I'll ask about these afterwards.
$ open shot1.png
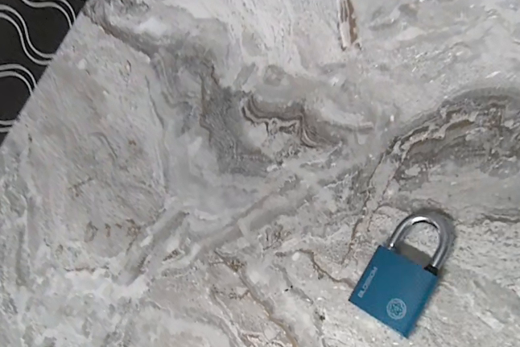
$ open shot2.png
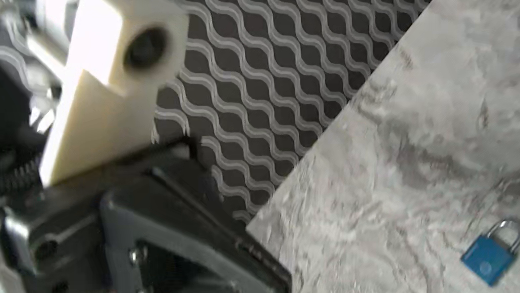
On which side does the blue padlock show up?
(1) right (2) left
1
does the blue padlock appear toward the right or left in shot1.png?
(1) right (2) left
1
